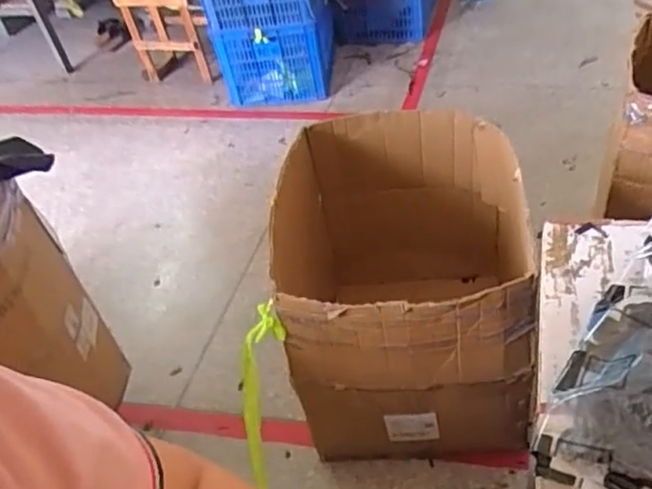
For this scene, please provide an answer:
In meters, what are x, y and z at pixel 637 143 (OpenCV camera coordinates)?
(0.627, -0.204, 1.202)

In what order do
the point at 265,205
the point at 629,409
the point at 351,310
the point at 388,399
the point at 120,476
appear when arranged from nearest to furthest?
the point at 120,476 → the point at 629,409 → the point at 351,310 → the point at 388,399 → the point at 265,205

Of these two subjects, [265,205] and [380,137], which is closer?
[380,137]

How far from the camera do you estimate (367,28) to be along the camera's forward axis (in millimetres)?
2642

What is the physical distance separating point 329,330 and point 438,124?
1.805ft

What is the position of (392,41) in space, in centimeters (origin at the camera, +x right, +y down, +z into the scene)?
(29.3, -84.7, 268.5)

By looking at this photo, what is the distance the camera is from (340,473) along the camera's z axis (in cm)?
129.8

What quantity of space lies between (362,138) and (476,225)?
0.367 meters

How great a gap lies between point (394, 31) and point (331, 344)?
6.346 feet

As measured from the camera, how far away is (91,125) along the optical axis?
258.6 cm

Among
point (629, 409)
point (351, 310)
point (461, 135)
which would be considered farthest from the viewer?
point (461, 135)

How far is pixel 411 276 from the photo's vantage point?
5.659 feet

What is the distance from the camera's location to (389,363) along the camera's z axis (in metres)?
1.047

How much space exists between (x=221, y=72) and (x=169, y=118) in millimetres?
271

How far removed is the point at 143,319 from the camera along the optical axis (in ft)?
5.782

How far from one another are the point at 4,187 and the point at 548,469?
37.37 inches

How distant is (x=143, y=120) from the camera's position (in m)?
2.547

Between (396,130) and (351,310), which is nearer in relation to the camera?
(351,310)

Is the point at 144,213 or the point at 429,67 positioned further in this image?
the point at 429,67

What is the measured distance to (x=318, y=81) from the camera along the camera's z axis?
8.422 ft

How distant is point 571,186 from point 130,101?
1708 mm

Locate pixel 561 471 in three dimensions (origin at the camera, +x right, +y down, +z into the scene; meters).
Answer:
(0.188, 0.181, 0.470)

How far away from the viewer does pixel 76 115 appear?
8.634 feet
